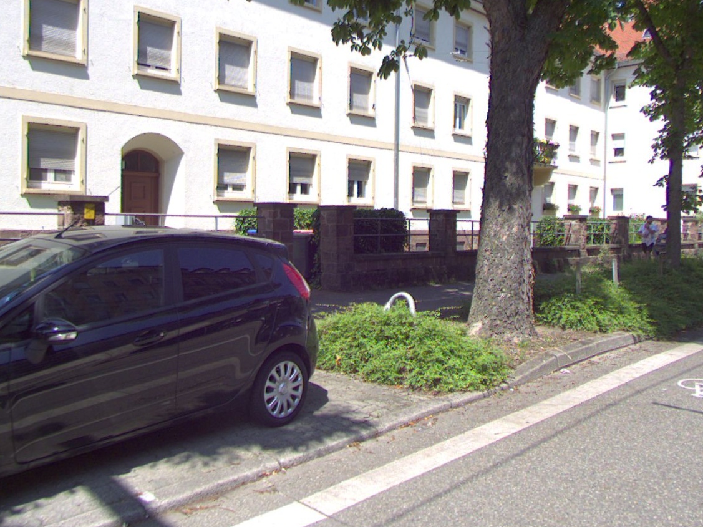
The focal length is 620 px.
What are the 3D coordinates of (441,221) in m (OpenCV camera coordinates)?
(2.03, -0.95, 14.60)

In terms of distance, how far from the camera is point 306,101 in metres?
19.2

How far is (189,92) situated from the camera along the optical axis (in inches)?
630

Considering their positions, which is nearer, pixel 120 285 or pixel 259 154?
pixel 120 285

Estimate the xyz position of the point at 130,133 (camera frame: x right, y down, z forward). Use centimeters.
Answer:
(-552, -311, 1475)

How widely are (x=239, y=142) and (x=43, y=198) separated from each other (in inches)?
232

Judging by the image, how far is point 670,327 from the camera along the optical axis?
9489mm

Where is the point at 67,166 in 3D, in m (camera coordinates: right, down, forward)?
(-6.68, -2.18, 13.78)

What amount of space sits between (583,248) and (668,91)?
6.01 metres

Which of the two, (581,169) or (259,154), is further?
(581,169)

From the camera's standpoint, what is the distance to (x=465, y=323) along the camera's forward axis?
28.0 ft

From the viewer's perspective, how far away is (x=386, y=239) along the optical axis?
1395cm

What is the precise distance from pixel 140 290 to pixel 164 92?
12.5 metres

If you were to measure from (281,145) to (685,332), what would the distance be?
12.1 m

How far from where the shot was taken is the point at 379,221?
44.6 feet

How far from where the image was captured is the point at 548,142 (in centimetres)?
2933

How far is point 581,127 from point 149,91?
1024 inches

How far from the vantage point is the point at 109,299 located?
4449 mm

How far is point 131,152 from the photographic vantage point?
1569 cm

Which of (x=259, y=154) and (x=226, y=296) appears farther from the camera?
(x=259, y=154)

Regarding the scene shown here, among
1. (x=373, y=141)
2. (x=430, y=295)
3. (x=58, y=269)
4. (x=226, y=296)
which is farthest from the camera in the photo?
(x=373, y=141)

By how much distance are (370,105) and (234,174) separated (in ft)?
21.2

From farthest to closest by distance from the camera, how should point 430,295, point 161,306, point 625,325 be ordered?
point 430,295 → point 625,325 → point 161,306
